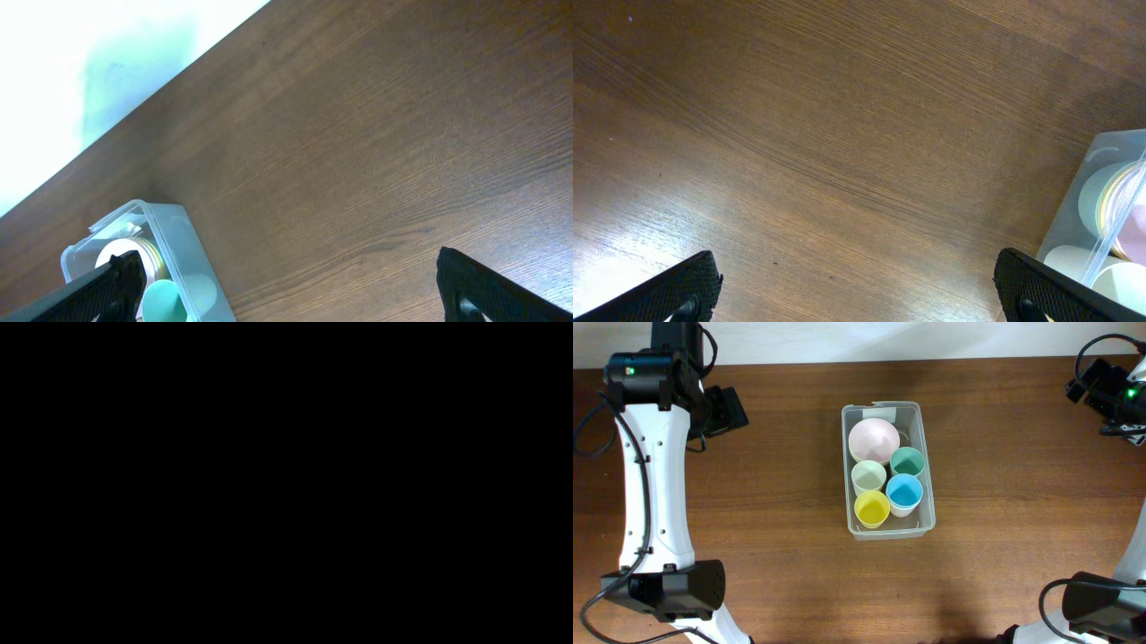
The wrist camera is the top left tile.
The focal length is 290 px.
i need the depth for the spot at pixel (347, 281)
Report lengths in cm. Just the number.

39.1

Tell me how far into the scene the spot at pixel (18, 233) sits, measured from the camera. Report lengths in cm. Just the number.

63.6

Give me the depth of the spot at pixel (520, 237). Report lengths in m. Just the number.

0.330

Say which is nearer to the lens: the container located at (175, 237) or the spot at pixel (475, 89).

spot at pixel (475, 89)

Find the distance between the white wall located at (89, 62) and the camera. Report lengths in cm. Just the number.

42.7

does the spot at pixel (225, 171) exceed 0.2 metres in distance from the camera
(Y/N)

Y

